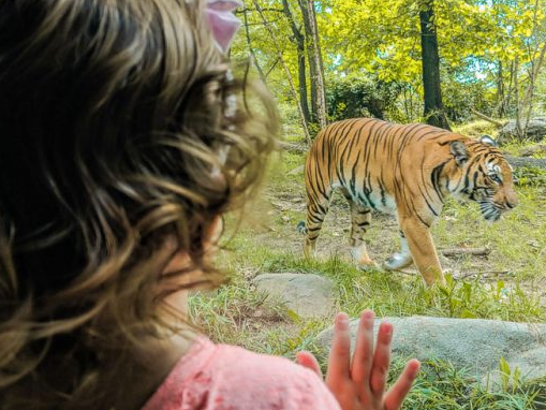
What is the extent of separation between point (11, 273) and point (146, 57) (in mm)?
280

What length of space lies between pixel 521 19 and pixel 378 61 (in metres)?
3.00

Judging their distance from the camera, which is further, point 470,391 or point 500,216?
point 500,216

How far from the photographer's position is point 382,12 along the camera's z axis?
33.7 ft

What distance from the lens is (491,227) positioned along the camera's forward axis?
5712 millimetres

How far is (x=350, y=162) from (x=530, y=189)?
9.78ft

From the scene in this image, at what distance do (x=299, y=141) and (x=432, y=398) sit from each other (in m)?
11.1

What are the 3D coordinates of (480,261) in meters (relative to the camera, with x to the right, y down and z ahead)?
(1.90, 0.52, 4.93)

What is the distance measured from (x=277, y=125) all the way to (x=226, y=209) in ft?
0.63

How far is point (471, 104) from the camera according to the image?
14.5 meters

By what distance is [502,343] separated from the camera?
8.23ft

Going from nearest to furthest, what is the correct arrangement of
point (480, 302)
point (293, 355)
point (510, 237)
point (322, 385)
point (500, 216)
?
1. point (322, 385)
2. point (293, 355)
3. point (480, 302)
4. point (500, 216)
5. point (510, 237)

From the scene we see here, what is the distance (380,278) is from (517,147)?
6103mm

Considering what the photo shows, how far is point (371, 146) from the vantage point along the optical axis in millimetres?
5173

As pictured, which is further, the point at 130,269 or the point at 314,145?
the point at 314,145

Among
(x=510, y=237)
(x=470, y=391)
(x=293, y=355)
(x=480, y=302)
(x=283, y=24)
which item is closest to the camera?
(x=470, y=391)

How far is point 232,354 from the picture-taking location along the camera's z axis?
660 millimetres

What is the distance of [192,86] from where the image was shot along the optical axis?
26.9 inches

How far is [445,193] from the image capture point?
4.52 meters

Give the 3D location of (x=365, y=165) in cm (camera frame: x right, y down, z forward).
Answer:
(87, -37, 515)

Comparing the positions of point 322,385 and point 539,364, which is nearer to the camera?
point 322,385

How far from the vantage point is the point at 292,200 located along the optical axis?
27.4 feet

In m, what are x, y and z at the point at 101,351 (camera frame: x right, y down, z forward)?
(-0.20, 0.17, 0.67)
